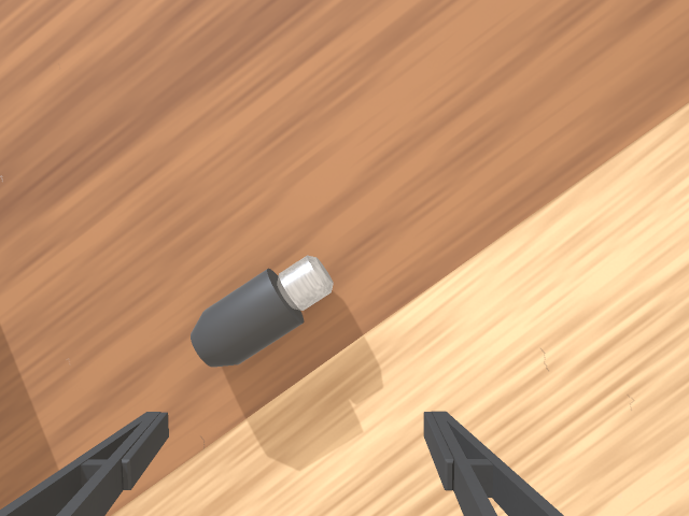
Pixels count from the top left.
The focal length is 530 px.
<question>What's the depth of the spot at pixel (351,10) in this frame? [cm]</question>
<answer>16.2cm.</answer>
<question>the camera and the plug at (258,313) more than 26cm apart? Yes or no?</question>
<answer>No.</answer>
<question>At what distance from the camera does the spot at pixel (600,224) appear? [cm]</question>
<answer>16.6cm.</answer>
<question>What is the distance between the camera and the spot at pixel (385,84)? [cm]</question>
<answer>16.3cm.</answer>
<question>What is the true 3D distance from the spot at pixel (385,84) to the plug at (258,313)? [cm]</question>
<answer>7.9cm.</answer>
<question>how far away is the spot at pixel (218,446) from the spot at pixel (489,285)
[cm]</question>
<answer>10.2cm.</answer>
